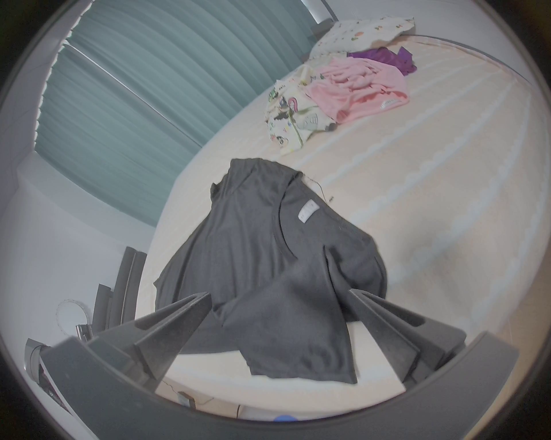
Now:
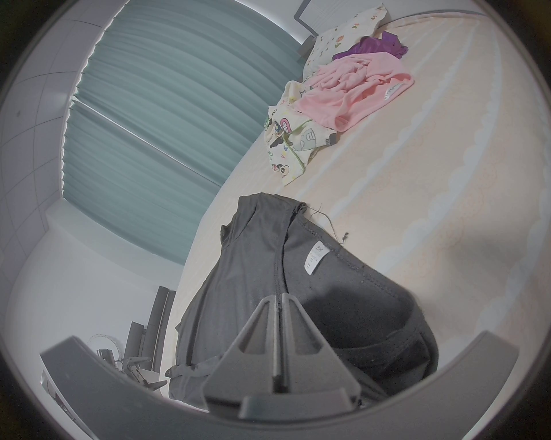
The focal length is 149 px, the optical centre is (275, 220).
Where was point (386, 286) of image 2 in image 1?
[355, 230]
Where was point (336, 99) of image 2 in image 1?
[342, 95]
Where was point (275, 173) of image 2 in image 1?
[272, 142]
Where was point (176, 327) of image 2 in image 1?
[155, 283]
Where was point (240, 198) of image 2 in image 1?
[233, 160]
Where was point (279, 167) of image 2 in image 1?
[278, 138]
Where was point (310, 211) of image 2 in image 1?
[306, 179]
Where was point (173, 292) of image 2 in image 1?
[141, 253]
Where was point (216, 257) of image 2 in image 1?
[205, 211]
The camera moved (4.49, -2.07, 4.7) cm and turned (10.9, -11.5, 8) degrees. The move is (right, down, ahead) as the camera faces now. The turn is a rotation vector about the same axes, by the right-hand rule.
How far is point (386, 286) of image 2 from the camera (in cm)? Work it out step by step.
Same point in image 1: (355, 230)
Lens distortion: too large to triangulate
Depth ~ 8.1 cm
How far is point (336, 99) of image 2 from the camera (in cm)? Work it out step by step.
Same point in image 1: (342, 95)
Lens distortion: too large to triangulate
Depth ~ 19.7 cm
